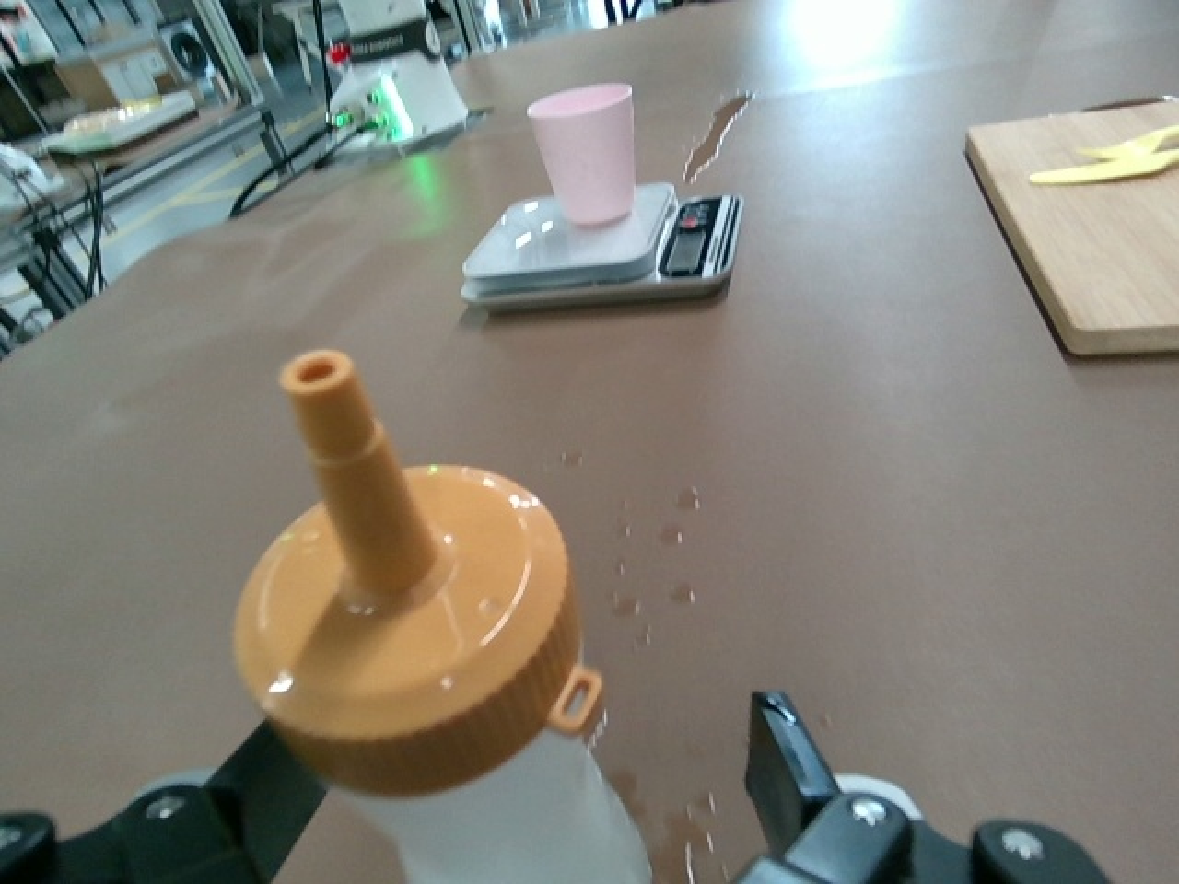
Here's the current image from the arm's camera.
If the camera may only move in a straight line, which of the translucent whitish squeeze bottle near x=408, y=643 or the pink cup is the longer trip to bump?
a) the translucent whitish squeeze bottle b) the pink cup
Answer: b
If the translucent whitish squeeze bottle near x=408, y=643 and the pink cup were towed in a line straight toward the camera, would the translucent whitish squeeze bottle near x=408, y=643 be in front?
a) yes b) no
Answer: a
